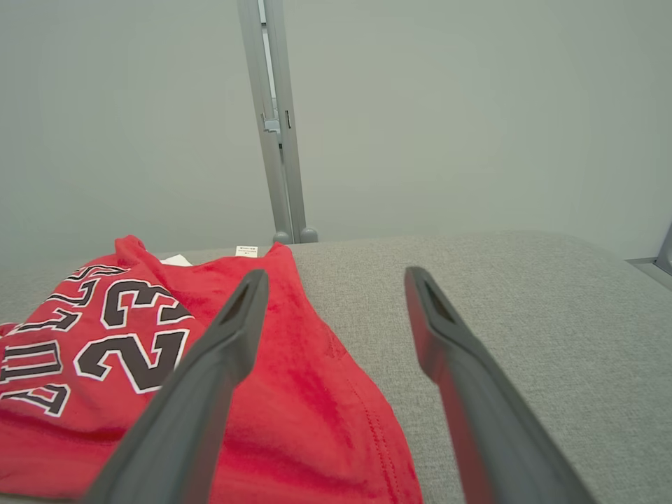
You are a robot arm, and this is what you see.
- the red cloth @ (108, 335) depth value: 25.0 centimetres.
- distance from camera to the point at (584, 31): 53.0 centimetres.
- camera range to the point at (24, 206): 66.2 centimetres.
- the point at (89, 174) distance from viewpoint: 63.2 centimetres.
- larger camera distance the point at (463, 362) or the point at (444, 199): The point at (444, 199).
